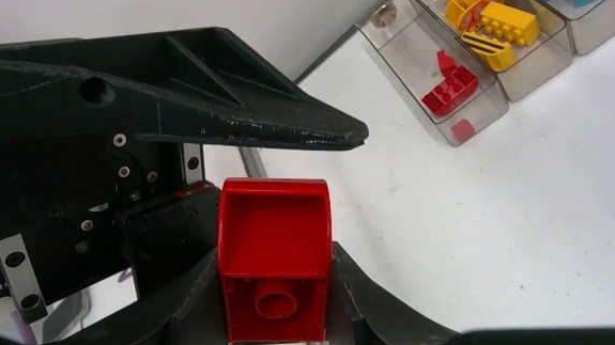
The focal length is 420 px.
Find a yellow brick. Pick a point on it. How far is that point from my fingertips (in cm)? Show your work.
Where the fingertips would meet: at (279, 252), depth ≈ 14.9 cm
Yellow brick: at (507, 22), depth ≈ 47.1 cm
Ahead = object depth - fingertip depth = 47.1 - 14.9 = 32.2 cm
Right of the fingertips ≈ 24.6 cm
Down from the fingertips ≈ -21.6 cm
Distance = √(ahead² + right² + down²) = √(32.2² + 24.6² + (-21.6)²) = 45.9 cm
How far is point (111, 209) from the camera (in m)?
0.18
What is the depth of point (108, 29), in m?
0.62
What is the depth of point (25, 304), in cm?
16.6
